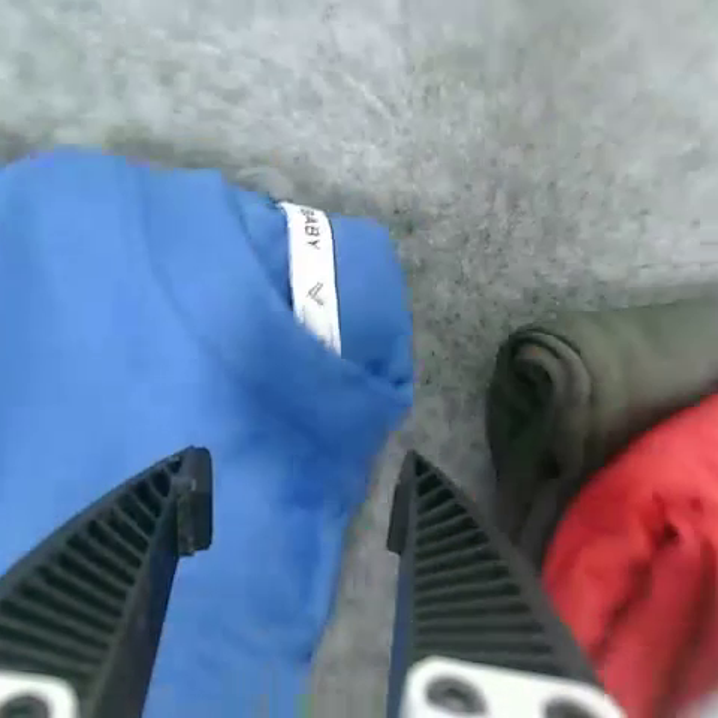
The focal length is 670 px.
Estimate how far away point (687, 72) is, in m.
0.197
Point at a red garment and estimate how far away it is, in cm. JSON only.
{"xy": [636, 557], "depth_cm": 13.9}
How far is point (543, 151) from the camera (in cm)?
19.2
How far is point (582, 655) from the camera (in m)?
0.082
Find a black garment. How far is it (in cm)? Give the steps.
Pixel: (582, 380)
Opposite edges: (528, 326), (633, 436)
Size in pixels = √((633 − 528)² + (436 − 326)²) = 152 px
Actual size ≈ 3.4 cm
Distance = focal length × actual size ÷ size in pixels = 670 × 3.4 ÷ 152 = 15.0 cm
